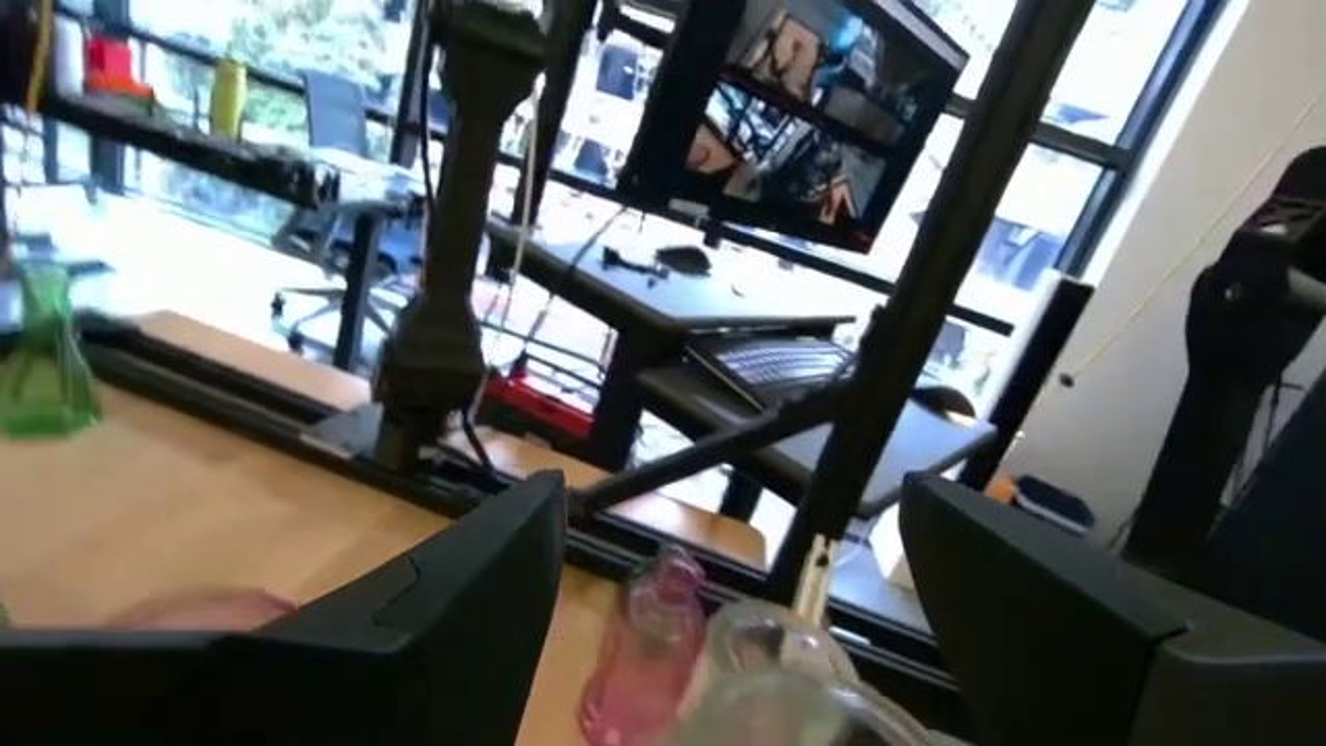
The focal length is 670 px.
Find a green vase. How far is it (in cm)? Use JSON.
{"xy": [48, 390], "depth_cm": 52.2}
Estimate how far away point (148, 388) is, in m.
0.614
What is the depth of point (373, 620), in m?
0.059
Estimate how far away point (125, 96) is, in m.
2.017
